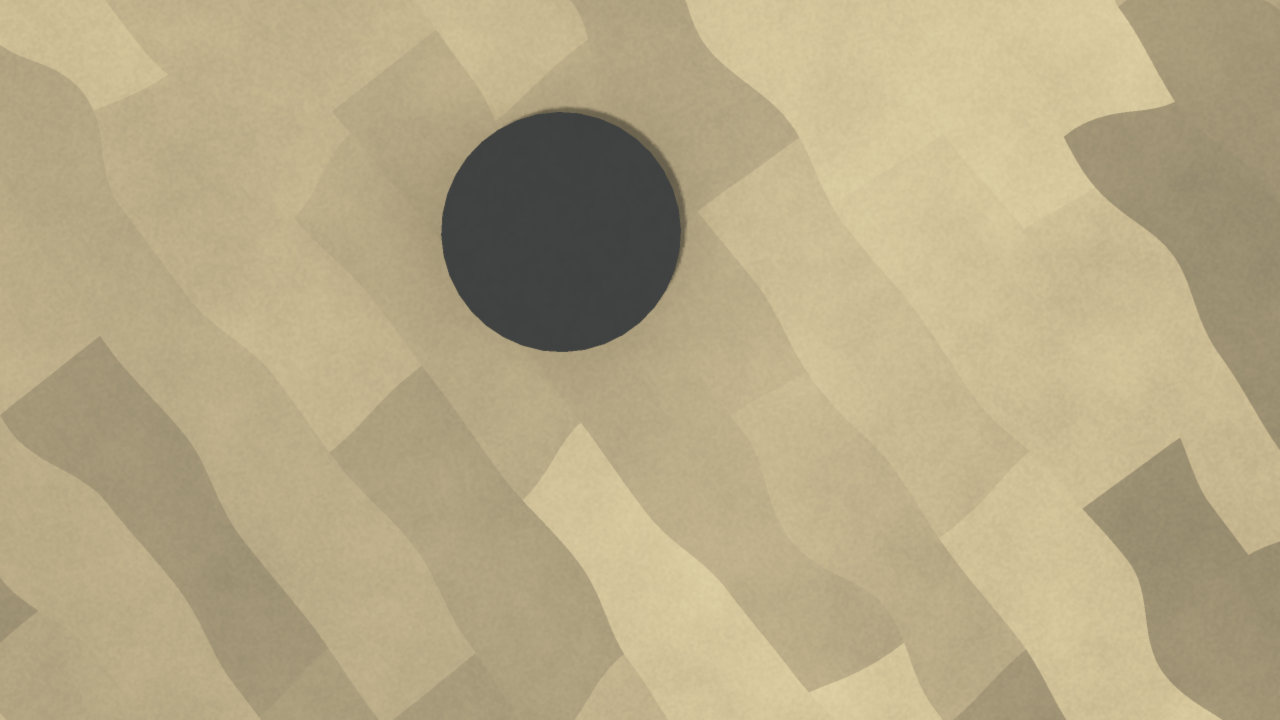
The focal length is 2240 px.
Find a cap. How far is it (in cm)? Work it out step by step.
Location: (561, 232)
Endpoints: (507, 125), (614, 338)
Size in pixels = sqrt((614 - 507)^2 + (338 - 125)^2) = 238 px
Real size ≈ 3.9 cm
Depth = focal length * real size / size in pixels = 2240 * 3.9 / 238 = 36.7 cm
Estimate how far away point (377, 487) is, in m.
0.383
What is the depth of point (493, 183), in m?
0.361
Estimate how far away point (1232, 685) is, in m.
0.385
